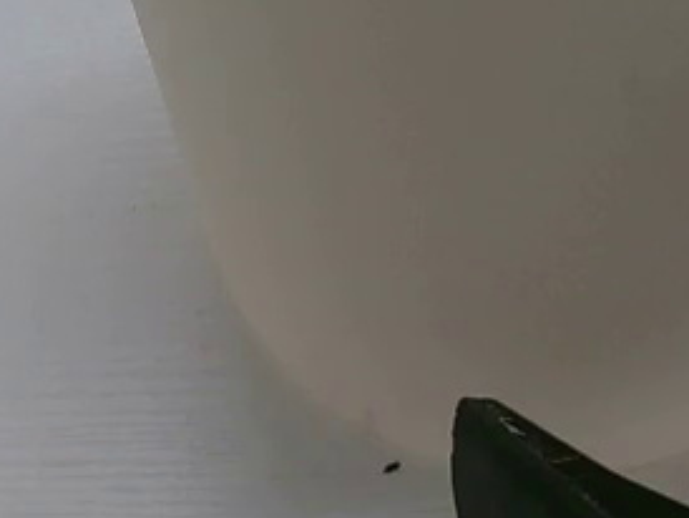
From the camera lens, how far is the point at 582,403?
0.187 m

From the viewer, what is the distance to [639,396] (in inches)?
7.32

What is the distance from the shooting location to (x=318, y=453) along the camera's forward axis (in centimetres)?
22.2

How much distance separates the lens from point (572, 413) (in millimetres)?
192

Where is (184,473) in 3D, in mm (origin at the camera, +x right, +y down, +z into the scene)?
(-36, 49, 219)

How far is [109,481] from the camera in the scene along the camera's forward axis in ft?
0.714

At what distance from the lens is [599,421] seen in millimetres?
196

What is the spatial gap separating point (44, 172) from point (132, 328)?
0.175 ft

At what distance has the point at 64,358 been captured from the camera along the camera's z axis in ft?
0.761

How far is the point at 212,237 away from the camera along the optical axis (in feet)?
0.776

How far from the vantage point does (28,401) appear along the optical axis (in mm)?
226

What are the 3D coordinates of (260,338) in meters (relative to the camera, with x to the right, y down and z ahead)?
(-0.020, 0.019, 0.234)

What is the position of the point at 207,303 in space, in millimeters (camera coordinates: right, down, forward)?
(-34, 11, 239)
